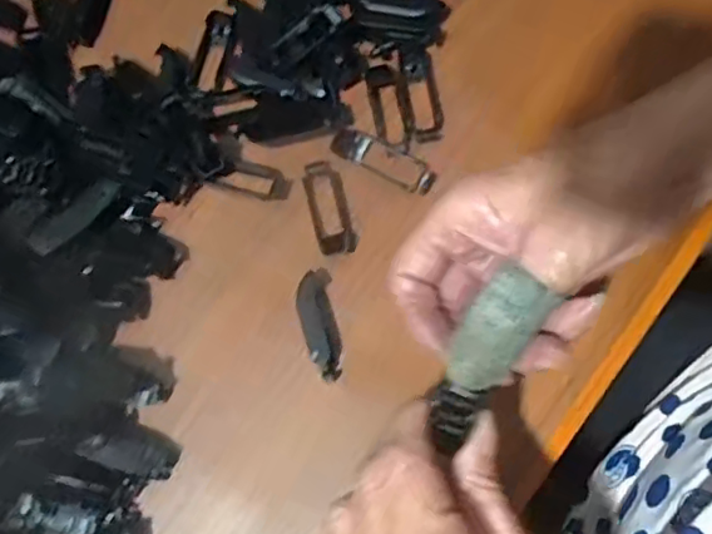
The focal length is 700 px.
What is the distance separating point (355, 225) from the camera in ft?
1.239

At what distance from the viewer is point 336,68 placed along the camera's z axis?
395 mm

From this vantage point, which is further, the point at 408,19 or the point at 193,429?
the point at 408,19

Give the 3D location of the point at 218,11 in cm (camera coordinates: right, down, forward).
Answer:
(-8.0, -14.9, 40.8)

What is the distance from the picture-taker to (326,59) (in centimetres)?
39.2

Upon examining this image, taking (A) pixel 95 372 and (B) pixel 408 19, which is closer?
(A) pixel 95 372

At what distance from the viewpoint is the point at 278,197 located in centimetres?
38.0

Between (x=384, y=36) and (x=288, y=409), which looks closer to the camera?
(x=288, y=409)

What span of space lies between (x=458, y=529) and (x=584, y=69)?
0.272 m

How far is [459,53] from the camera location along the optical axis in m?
0.402

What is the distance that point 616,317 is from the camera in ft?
1.104

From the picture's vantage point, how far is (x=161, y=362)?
0.361 metres

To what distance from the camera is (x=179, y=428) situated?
35.1 centimetres

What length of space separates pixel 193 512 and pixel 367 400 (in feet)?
0.324

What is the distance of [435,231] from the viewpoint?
272mm

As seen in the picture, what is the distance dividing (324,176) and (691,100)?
188mm

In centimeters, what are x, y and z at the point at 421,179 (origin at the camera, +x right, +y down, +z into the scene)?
(3.5, -4.7, 37.6)

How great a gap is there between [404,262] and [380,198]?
10.5 centimetres

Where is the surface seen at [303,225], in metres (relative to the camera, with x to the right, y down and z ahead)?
(-0.028, -0.022, 0.374)

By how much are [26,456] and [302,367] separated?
0.133 metres

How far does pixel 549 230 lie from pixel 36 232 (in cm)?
24.6
